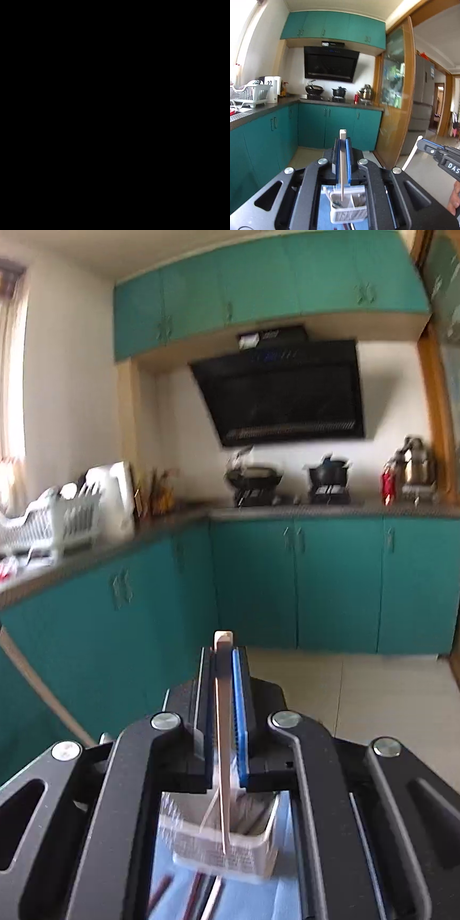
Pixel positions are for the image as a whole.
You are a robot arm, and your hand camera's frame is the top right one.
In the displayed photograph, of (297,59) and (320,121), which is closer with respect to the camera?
(320,121)

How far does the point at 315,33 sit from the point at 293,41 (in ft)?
1.48

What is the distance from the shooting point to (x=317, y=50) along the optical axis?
4.768 ft

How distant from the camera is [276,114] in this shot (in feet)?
2.65

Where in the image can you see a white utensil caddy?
(348, 210)

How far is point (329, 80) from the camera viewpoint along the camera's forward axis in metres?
1.93

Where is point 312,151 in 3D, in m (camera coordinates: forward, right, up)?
(1.576, -0.499, -0.571)

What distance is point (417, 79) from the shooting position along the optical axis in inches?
56.50

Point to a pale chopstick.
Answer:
(343, 159)

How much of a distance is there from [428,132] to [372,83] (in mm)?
3316

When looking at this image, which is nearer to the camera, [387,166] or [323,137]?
[387,166]

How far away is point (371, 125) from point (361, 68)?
111.9cm

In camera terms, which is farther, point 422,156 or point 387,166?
point 422,156

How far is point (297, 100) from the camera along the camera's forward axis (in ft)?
4.50

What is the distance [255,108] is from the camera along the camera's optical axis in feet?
1.90

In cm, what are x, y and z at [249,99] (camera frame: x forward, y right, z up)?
(55.0, -68.7, 10.6)

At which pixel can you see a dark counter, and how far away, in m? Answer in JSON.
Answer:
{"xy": [286, 103], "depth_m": 0.990}

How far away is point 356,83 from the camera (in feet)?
6.66

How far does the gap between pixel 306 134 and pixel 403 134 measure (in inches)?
52.66

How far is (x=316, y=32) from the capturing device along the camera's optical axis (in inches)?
51.79
